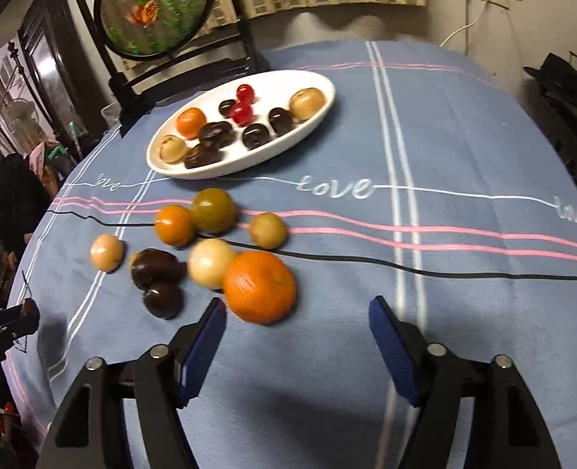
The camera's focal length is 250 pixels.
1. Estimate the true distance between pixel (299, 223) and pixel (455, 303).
128 mm.
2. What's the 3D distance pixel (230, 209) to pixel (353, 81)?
267 mm.
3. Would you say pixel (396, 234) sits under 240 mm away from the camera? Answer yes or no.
Yes.
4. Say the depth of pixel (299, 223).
194 mm.
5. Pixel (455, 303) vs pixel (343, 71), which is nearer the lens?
Pixel (455, 303).
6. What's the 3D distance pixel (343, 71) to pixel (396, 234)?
312 mm.
